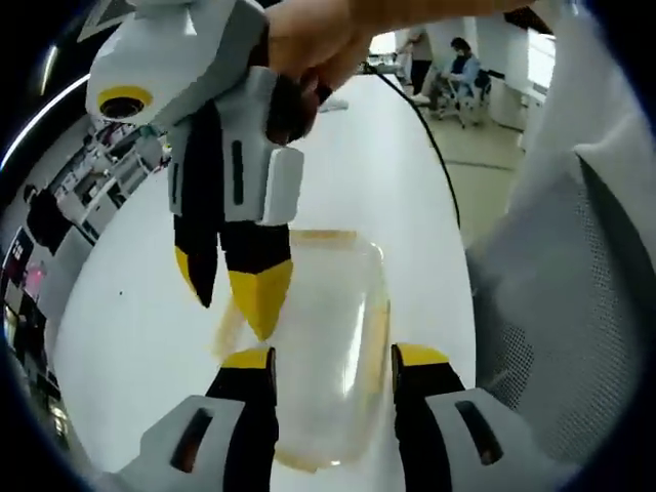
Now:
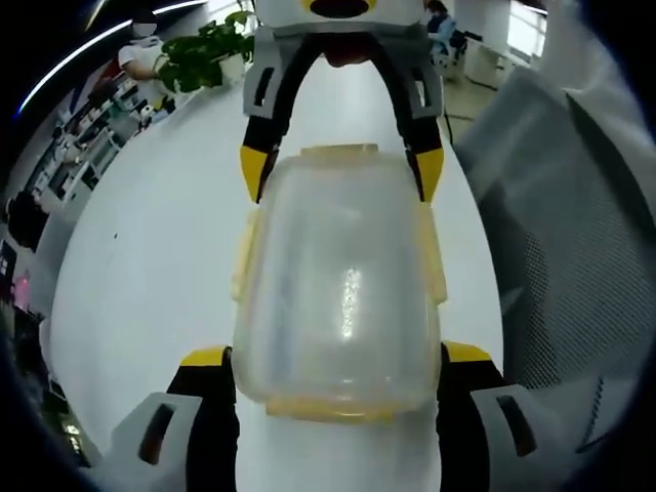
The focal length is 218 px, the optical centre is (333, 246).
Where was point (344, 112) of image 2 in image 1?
[348, 201]
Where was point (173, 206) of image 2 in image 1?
[169, 290]
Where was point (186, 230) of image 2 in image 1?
[177, 324]
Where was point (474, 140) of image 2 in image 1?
[494, 252]
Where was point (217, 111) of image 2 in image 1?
hidden
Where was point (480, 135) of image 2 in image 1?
[502, 247]
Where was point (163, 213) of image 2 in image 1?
[160, 293]
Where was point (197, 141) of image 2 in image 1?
hidden
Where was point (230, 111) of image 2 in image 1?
hidden
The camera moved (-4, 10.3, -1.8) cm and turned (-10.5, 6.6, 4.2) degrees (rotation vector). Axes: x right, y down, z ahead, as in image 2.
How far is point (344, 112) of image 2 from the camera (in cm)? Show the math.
Same point in image 1: (348, 201)
Lens distortion: too large to triangulate
Depth: about 31.6 cm
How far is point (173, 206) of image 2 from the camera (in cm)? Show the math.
Same point in image 1: (169, 290)
Lens distortion: too large to triangulate
Depth: about 26.3 cm
